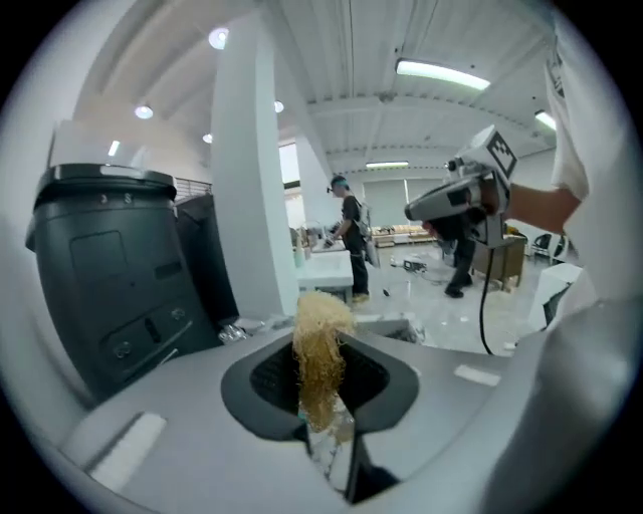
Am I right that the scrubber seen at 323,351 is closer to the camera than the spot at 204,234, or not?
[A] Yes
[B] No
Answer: A
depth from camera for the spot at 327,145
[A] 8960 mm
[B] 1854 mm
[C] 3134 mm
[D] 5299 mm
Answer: C
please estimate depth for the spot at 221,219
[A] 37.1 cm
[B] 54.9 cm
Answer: B
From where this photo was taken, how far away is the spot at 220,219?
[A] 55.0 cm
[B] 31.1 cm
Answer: A
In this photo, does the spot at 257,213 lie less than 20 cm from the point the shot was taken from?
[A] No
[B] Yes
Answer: A
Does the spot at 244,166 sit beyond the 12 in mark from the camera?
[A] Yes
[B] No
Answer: A
